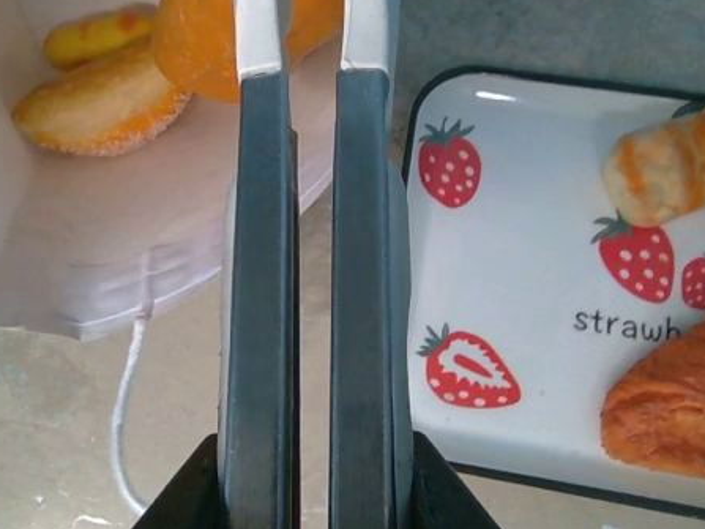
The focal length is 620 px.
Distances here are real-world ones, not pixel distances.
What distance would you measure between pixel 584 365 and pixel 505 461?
78 millimetres

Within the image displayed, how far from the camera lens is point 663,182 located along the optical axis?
15.04 inches

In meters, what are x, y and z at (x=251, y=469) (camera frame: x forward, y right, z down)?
(0.072, -0.012, 0.024)

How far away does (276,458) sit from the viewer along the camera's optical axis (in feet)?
0.24

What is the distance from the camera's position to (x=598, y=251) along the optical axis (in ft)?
1.36

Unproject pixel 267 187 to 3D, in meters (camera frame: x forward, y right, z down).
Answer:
(0.082, -0.011, -0.010)

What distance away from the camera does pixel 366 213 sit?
8.0cm

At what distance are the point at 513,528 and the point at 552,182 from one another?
0.22 meters

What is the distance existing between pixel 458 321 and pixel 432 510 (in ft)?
1.11

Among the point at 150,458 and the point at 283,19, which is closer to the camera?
the point at 283,19

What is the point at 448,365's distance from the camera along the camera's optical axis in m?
0.40

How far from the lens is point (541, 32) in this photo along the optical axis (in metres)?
0.46

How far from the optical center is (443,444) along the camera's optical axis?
38.6 centimetres

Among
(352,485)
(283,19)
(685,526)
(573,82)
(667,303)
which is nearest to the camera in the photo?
(352,485)

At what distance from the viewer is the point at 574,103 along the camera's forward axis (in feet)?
1.43

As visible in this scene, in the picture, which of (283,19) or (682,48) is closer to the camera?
(283,19)

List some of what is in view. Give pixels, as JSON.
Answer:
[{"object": "fake bread", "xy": [188, 5]}]

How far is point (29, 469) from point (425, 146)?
33.8cm
